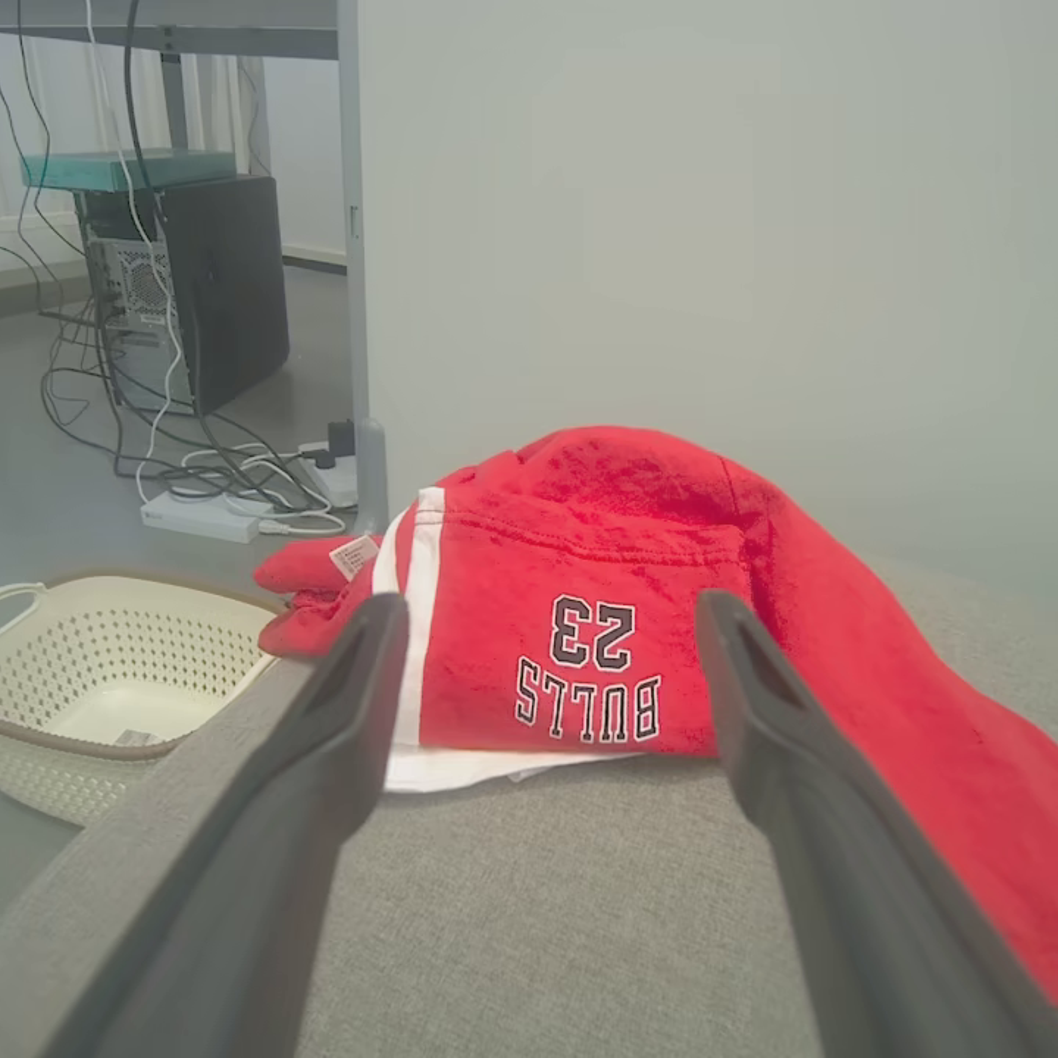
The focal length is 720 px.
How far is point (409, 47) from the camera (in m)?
0.739
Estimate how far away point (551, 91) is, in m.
0.706
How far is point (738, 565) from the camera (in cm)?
31.1
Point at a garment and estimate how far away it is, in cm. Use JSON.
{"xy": [554, 553], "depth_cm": 31.3}
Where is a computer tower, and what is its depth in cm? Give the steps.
Position in the image: (215, 244)
Opposite edges: (175, 185), (196, 407)
Size in the image = √((196 - 175)² + (407 - 185)²) = 223 px
True size ≈ 42.2 cm
Distance from the camera = focal length · true size / size in the image = 720 · 42.2 / 223 = 136.3 cm
